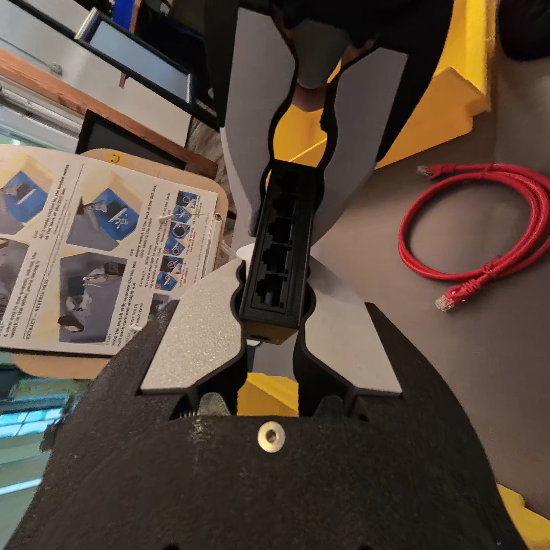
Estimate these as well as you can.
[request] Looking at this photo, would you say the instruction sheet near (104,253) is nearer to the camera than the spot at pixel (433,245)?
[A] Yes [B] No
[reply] [B]
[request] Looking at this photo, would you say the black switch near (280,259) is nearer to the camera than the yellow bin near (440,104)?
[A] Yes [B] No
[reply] [A]
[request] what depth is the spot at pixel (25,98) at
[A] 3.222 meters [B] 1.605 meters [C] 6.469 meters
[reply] [A]
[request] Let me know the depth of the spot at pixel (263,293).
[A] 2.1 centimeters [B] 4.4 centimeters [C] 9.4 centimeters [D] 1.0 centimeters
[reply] [C]
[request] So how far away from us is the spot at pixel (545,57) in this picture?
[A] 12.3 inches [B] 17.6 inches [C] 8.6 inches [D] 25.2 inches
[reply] [C]
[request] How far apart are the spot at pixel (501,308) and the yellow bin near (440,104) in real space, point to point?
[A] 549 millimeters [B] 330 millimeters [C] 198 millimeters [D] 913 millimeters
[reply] [C]
